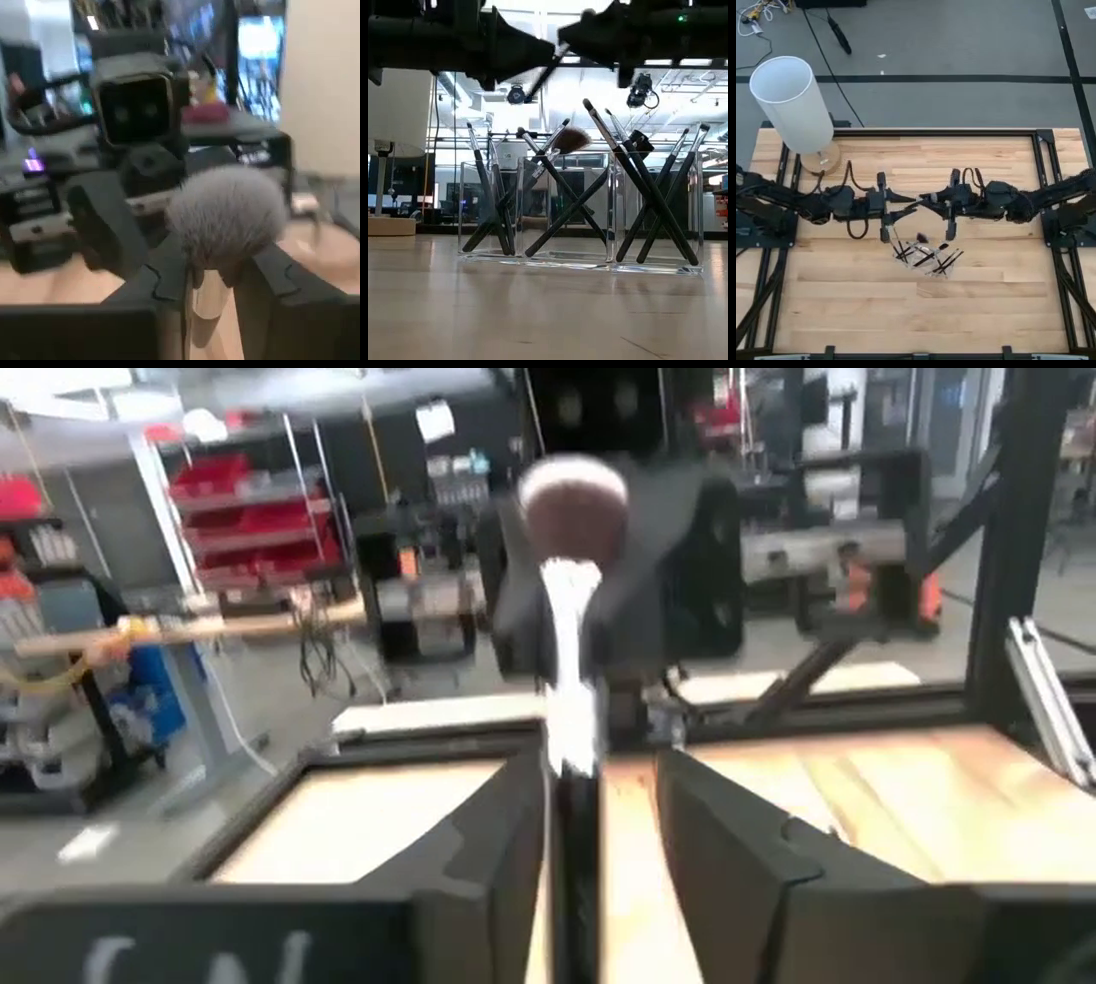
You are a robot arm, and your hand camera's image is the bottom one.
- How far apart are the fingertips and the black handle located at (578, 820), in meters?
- 0.013 m
